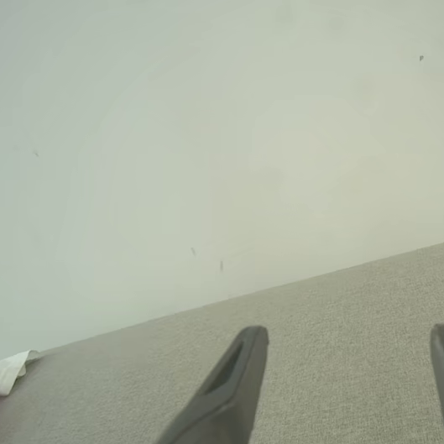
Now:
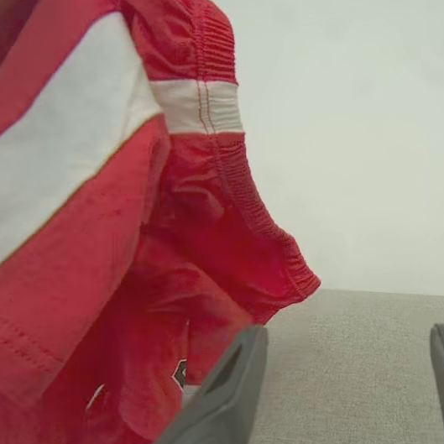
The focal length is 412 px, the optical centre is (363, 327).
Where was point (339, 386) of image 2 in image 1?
[365, 351]
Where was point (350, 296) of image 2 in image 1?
[355, 270]
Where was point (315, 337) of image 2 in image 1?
[332, 316]
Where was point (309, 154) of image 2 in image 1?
[277, 150]
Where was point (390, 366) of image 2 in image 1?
[406, 320]
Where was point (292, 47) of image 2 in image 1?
[229, 55]
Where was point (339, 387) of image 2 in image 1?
[365, 352]
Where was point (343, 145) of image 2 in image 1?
[306, 131]
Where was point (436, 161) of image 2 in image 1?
[398, 115]
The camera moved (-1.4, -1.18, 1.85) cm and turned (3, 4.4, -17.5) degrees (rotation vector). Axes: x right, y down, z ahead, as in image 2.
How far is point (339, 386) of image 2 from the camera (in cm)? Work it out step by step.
In image 1: (365, 351)
Lens distortion: small
Corrected for the turn = (365, 351) rotated by (-3, -4.4, 17.5) degrees = (323, 367)
Parallax in y = 367 - 386 = -19 px
Pixels from centre = 367 - 327 = 40 px
Depth = (focal length · move down - pixels from centre · move ahead) / parallax = (412 · (-1.18) - 40 · 1.85) / (-19) = (-486.16 - 74) / (-19) = -560.16 / (-19) = 29.5 cm
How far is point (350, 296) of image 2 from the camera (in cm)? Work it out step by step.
In image 1: (355, 270)
Lens distortion: small
Corrected for the turn = (355, 270) rotated by (-3, -4.4, 17.5) degrees = (338, 287)
Parallax in x = 338 - 350 = -12 px
Pixels from centre = 338 - 363 = -25 px
Depth = (focal length · move right - pixels from centre · move ahead) / parallax = (412 · (-1.4) - (-25) · 1.85) / (-12) = (-576.8 - (-46.25)) / (-12) = -530.55 / (-12) = 44.2 cm
